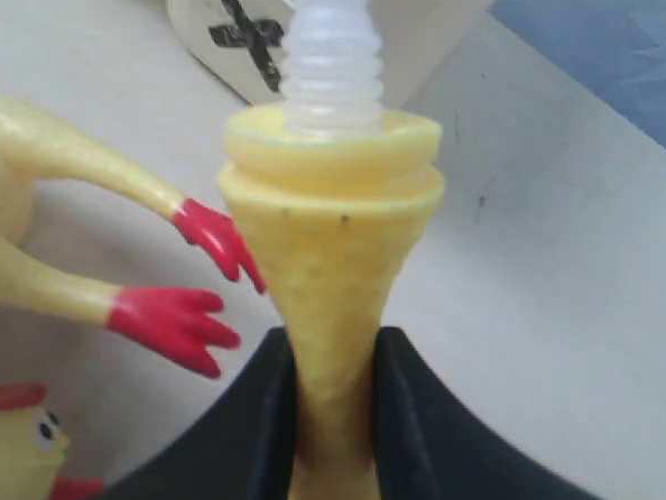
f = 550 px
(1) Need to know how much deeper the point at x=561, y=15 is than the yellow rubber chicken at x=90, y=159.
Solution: About 0.366 metres further away.
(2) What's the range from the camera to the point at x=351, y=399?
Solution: Around 0.088 metres.
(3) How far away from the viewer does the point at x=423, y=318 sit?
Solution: Maybe 0.322 metres.
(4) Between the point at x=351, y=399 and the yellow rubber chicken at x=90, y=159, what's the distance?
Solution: Looks like 0.155 metres.
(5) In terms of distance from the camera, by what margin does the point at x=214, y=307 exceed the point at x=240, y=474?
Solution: Depth difference is 0.129 metres.
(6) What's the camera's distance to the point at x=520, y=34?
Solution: Roughly 0.604 metres from the viewpoint.
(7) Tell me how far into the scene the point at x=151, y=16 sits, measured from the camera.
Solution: 0.339 metres from the camera.
